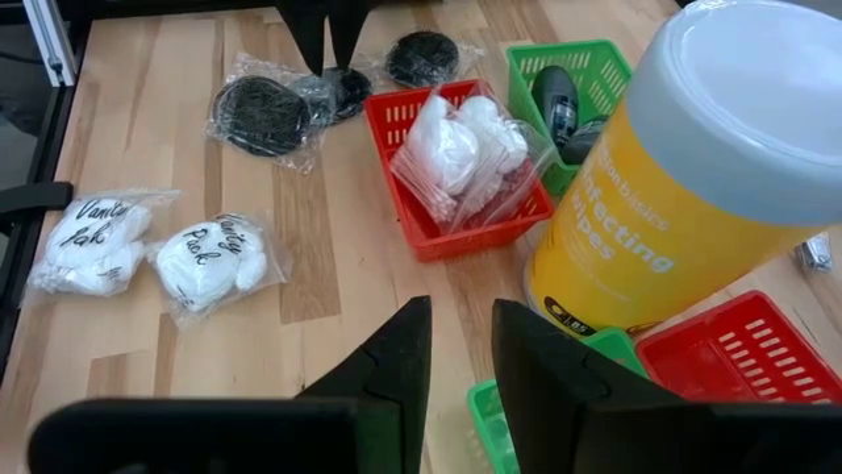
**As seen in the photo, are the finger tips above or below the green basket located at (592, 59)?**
Below

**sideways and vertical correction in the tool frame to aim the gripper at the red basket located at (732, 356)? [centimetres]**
Right: 22.3 centimetres, then down: 14.0 centimetres

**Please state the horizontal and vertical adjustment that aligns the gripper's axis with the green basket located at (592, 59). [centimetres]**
Right: 16.3 centimetres, then up: 7.4 centimetres

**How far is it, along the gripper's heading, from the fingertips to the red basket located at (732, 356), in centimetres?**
17.2 centimetres

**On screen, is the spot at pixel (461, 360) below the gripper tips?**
Yes

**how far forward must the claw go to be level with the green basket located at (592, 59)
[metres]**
0.372 metres

